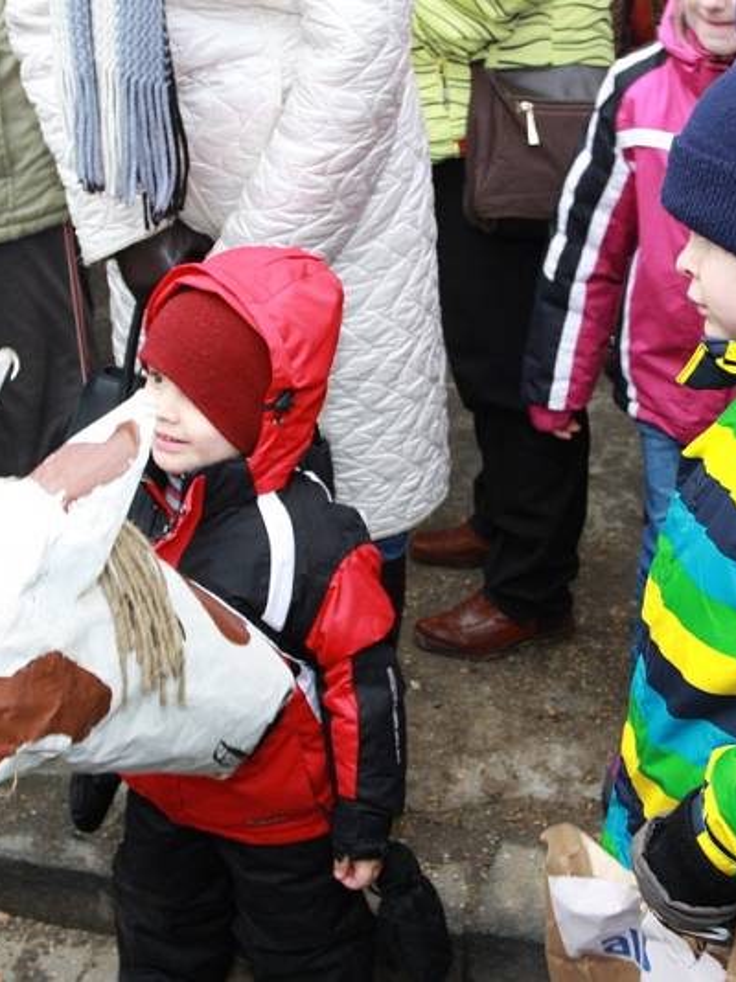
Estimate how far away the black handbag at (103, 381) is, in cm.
239.5
